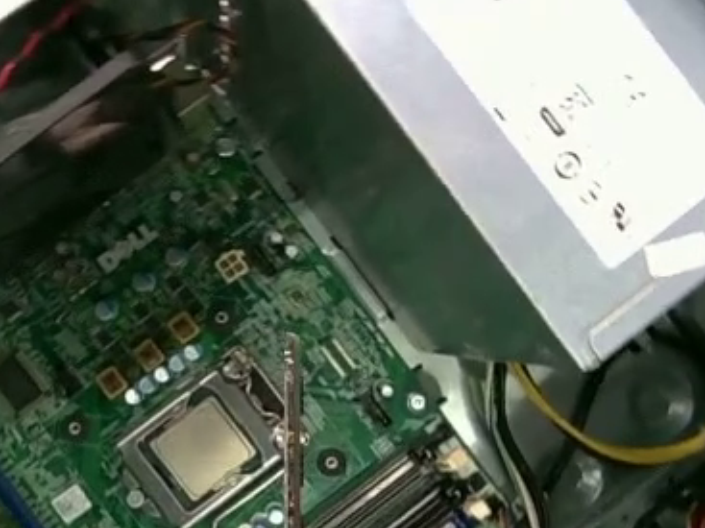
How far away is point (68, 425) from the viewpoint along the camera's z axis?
29.6 centimetres

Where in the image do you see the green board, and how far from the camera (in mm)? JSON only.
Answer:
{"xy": [24, 402], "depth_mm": 292}

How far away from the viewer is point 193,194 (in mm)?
313

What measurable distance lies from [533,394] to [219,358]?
0.12 m

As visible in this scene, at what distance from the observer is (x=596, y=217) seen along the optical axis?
187 millimetres

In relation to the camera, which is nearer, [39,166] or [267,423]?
[39,166]

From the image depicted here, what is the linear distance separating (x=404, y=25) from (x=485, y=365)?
190 millimetres

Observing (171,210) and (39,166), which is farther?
(171,210)

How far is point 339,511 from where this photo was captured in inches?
12.04

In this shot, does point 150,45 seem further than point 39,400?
No

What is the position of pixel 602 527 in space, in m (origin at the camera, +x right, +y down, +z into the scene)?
(0.107, 0.114, 0.337)

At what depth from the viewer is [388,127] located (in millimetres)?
189

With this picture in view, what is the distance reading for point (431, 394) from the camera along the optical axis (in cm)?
33.2

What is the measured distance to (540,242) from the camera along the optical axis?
0.607ft

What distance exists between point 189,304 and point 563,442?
0.570 feet

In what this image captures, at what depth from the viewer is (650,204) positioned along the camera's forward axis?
0.623 ft

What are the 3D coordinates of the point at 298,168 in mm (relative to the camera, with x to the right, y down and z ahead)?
(-21, -37, 299)

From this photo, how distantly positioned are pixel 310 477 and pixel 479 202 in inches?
6.69
